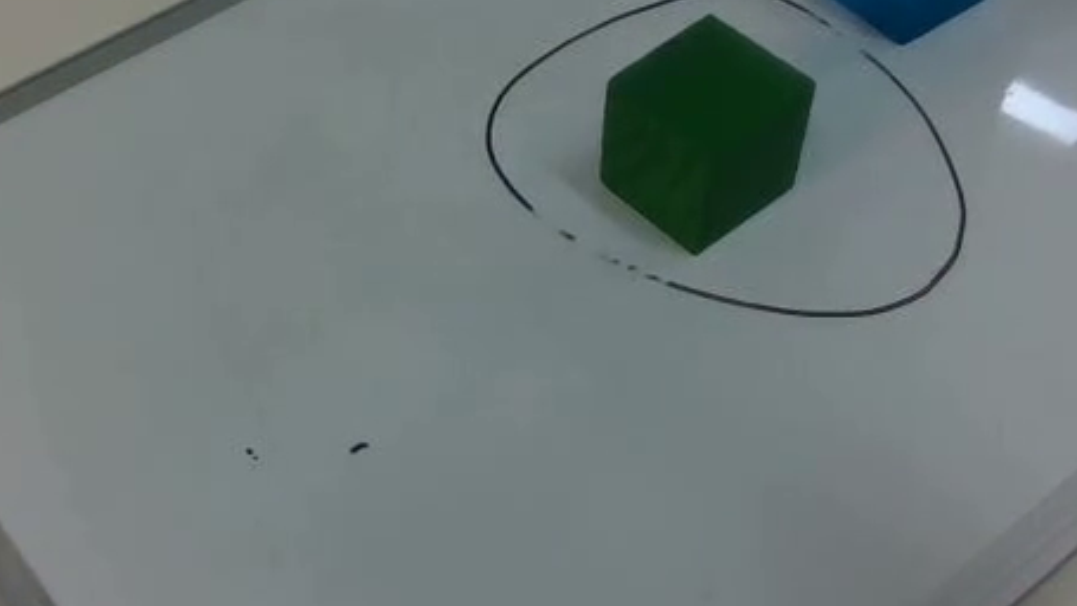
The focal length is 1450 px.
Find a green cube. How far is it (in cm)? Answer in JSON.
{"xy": [708, 117], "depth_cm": 47.3}
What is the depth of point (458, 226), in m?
0.523
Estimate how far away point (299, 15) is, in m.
0.603
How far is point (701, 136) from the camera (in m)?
0.470
